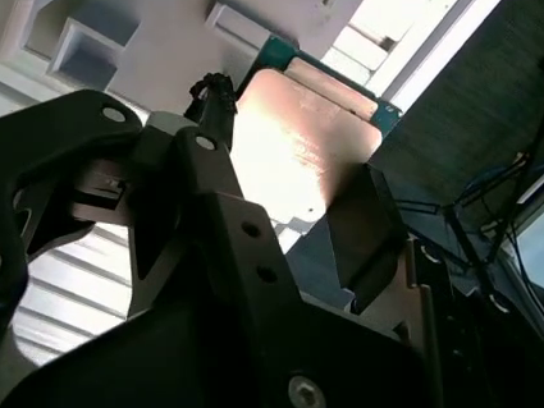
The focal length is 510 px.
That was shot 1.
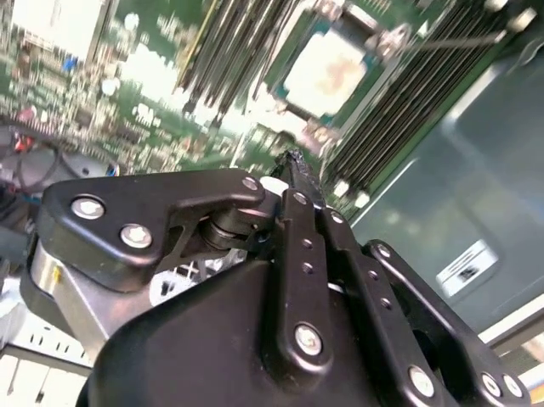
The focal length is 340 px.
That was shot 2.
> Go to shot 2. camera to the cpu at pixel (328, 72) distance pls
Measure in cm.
21.9cm
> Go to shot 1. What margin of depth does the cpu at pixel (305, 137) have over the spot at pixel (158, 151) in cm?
3.8cm
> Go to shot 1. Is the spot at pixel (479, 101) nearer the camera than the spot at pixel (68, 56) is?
nope
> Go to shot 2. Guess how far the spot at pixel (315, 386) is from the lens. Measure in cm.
6.2cm
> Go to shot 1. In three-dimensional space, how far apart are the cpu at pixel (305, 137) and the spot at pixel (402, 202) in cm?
120.7cm
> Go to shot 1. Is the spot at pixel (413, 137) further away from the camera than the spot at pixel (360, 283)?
yep
